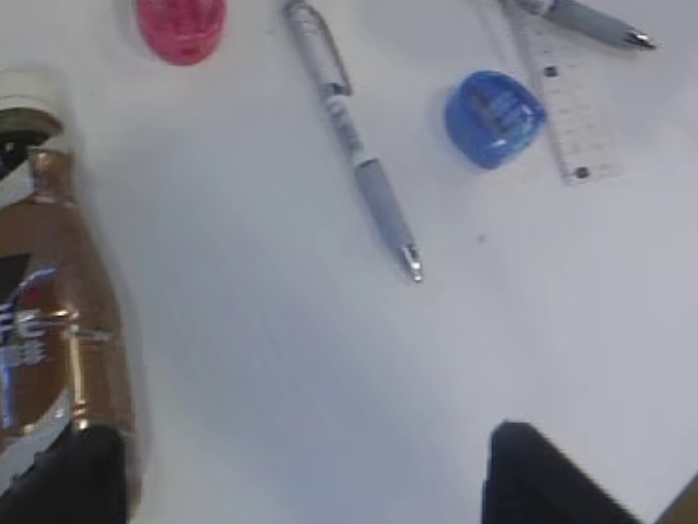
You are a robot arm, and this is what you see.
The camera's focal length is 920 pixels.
Operator: How far does the camera sit from the spot at (670, 106)?
[1] 17.7 in [2] 12.0 in
Robot: [1] 17.7 in
Operator: Is the spot at (79, 489) out past 3 in from the camera?
[1] No [2] Yes
Robot: [2] Yes
Operator: If I'm looking through this camera, how far away is the spot at (576, 395)?
[1] 4.3 in [2] 8.2 in [3] 2.3 in [4] 15.3 in
Robot: [4] 15.3 in
Operator: How far away does the spot at (441, 258) sit from the point where this was shot?
[1] 15.5 in [2] 26.5 in [3] 9.1 in
Robot: [1] 15.5 in
Operator: Along the viewing direction, how far away is the spot at (524, 335)?
[1] 27.2 in [2] 15.4 in
Robot: [2] 15.4 in
Operator: So how far away from us is the spot at (263, 166) in this picture?
[1] 15.3 in [2] 9.3 in [3] 40.9 in [4] 25.0 in
Robot: [1] 15.3 in
